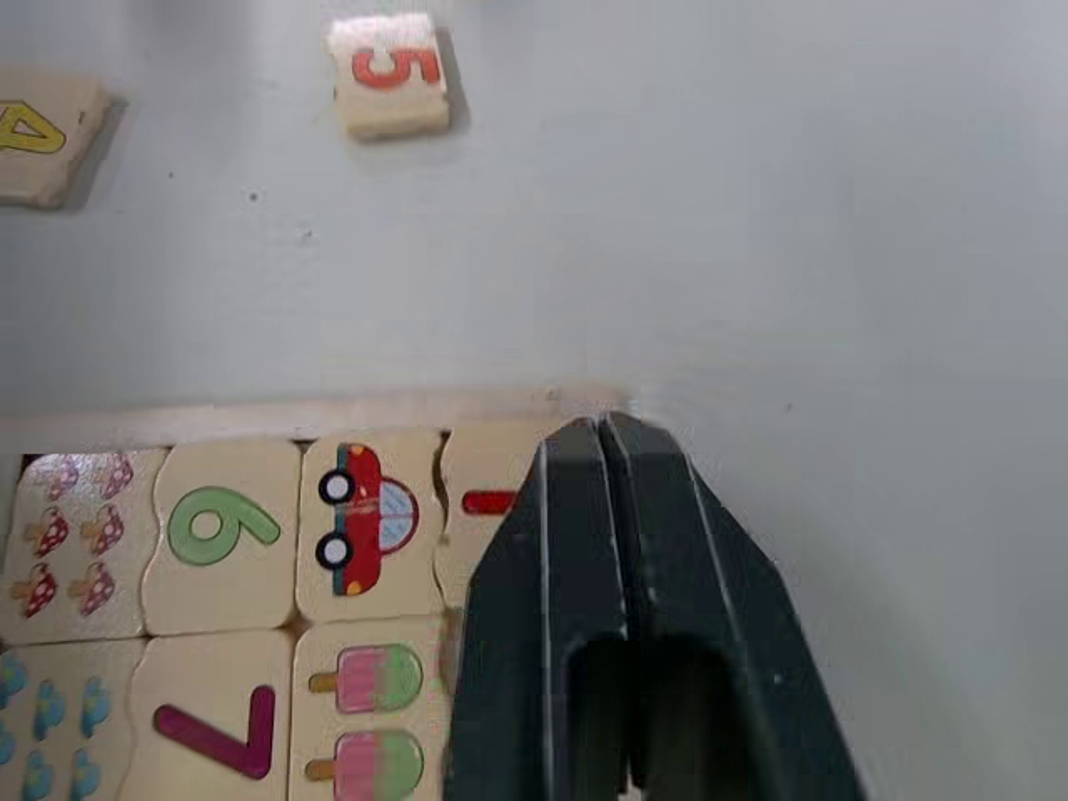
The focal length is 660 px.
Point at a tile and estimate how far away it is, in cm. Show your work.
Location: (221, 568)
Edge pixels: (216, 629), (226, 442)
Size in the image = √((226 - 216)² + (629 - 442)²) = 187 px
Actual size ≈ 3.6 cm
Distance = focal length · actual size / size in the image = 660 · 3.6 / 187 = 12.7 cm
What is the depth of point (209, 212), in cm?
15.1
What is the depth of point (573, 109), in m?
0.16
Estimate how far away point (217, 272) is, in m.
0.15
